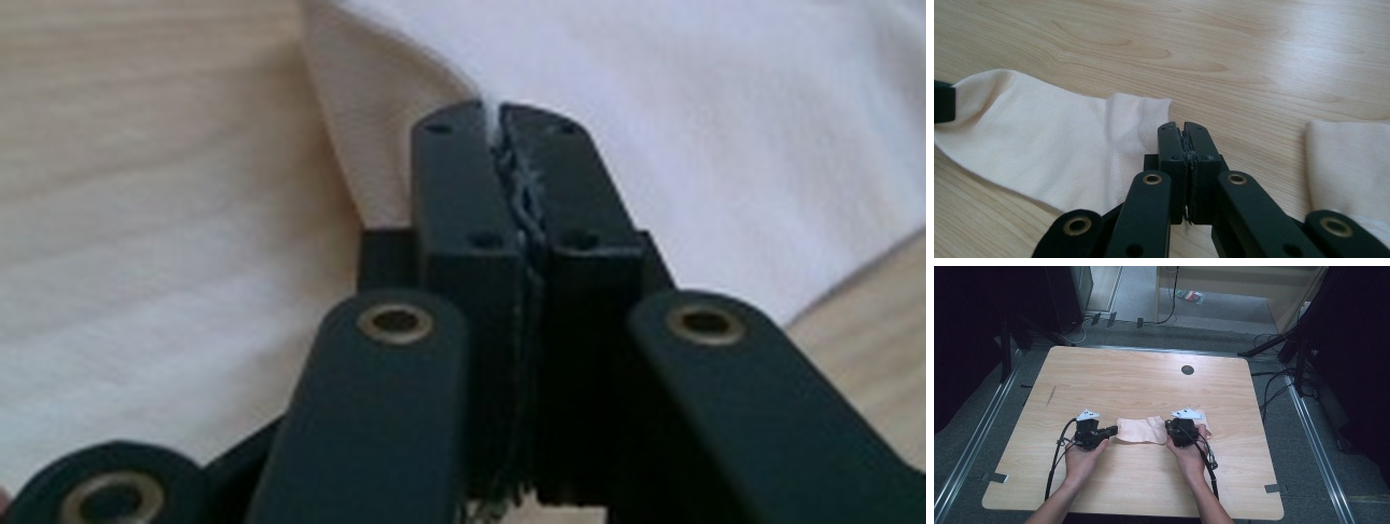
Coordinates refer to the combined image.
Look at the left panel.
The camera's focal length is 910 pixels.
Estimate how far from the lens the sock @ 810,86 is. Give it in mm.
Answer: About 179 mm.
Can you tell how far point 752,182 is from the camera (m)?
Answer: About 0.169 m.
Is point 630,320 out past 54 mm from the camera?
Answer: Yes.
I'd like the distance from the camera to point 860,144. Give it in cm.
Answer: About 17.9 cm.
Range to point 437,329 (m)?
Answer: About 0.072 m.
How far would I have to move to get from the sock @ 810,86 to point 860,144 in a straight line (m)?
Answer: About 0.015 m.
